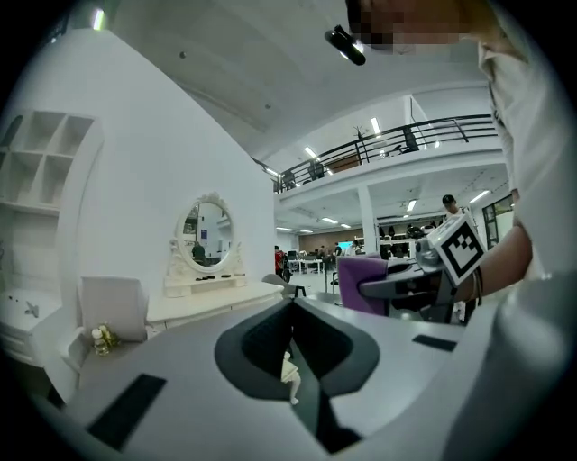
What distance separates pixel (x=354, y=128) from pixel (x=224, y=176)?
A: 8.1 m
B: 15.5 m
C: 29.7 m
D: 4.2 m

D

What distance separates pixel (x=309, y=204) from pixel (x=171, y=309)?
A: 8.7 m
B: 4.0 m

B

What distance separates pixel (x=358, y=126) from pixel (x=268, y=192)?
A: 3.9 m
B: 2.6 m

A

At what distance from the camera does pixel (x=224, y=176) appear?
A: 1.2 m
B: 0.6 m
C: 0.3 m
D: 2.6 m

A

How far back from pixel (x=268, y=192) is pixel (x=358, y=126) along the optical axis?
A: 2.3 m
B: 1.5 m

B

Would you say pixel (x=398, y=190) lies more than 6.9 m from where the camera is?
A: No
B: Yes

A

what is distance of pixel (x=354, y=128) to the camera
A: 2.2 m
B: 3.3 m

B

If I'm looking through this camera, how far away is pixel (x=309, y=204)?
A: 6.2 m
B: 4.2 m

B

